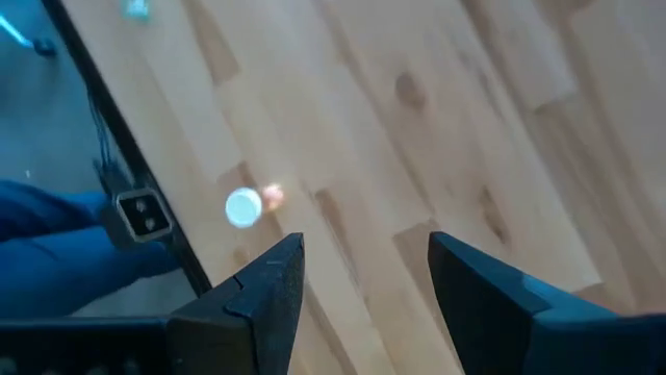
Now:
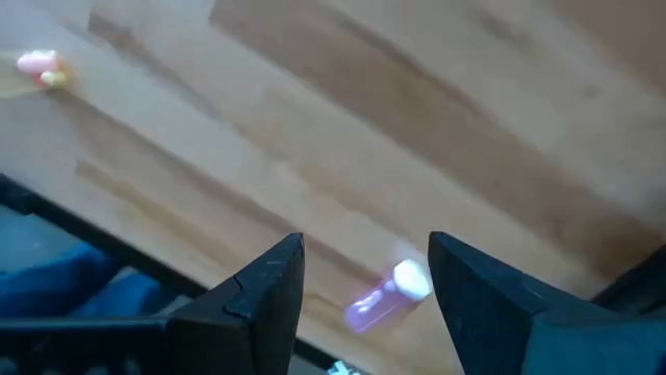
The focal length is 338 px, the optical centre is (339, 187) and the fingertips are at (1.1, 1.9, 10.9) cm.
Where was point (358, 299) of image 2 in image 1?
out of view
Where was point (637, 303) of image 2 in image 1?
out of view
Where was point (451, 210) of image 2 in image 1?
out of view
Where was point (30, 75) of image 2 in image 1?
[265, 200]
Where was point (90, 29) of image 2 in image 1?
[314, 194]
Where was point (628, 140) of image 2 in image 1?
out of view
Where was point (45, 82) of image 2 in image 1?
[269, 207]
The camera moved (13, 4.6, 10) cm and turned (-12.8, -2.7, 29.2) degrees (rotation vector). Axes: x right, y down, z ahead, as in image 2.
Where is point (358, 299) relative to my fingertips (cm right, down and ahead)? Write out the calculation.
Match in image 1: out of view, so can't triangulate
Depth ≈ 26.1 cm
Right of the camera = (x - centre x) · depth / focal length = (358 - 339) · 26.1 / 338 = 1.5 cm
Down from the camera = (y - centre y) · depth / focal length = (299 - 187) · 26.1 / 338 = 8.6 cm
Offset = (right, down, depth) - fingertips = (1.5, 8.6, 26.1) - (1.1, 1.9, 10.9) = (0.4, 6.7, 15.2) cm
Between the fingers? no
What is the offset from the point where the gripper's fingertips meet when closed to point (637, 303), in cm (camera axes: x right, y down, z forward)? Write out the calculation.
Match in image 1: out of view, so can't triangulate
Depth ≈ 21.9 cm
Right of the camera ≈ 19.5 cm
Down from the camera ≈ 7.6 cm
Offset = (right, down, depth) - fingertips = (19.5, 7.6, 21.9) - (1.1, 1.9, 10.9) = (18.4, 5.7, 11.0) cm
Between the fingers? no
